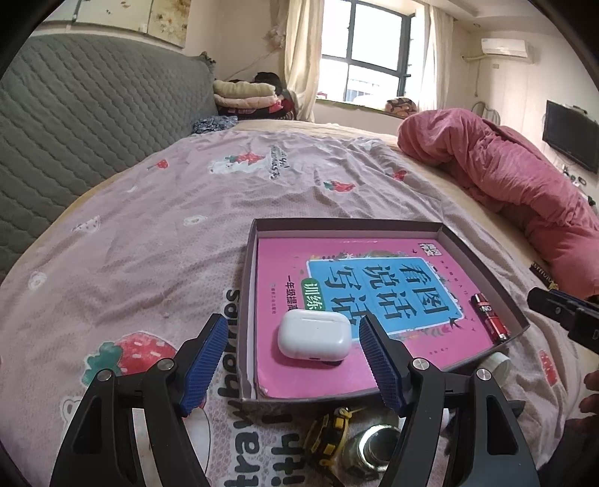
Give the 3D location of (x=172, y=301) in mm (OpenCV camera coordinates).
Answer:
(-127, 45, 210)

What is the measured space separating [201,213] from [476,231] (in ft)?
1.691

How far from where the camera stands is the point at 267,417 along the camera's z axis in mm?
135

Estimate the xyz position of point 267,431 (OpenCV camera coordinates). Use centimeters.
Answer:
(-1.9, 12.1, 12.6)

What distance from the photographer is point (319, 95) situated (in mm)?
2594

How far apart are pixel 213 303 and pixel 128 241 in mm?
180

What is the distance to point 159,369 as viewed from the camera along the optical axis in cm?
6.2

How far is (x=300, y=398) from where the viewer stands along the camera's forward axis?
146mm

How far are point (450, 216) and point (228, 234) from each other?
455mm

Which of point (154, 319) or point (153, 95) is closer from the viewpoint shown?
point (154, 319)

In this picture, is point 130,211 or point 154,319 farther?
point 130,211

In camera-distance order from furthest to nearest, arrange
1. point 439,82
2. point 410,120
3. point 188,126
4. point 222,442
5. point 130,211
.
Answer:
point 439,82, point 188,126, point 410,120, point 130,211, point 222,442

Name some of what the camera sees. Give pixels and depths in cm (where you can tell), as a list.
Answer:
- metal fitting (370,445): 10.1 cm
- pink quilt (505,180)
- yellow-black tape measure (330,434): 10.4 cm
- red lighter (490,318)
- shallow grey tray (337,224): 31.2 cm
- white earbud case (313,335): 17.1 cm

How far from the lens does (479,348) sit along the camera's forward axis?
0.172 meters

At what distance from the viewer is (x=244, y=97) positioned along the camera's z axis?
145.6 centimetres

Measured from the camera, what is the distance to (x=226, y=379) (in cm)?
15.5

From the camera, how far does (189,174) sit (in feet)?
1.572

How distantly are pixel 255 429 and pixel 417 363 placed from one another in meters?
0.122
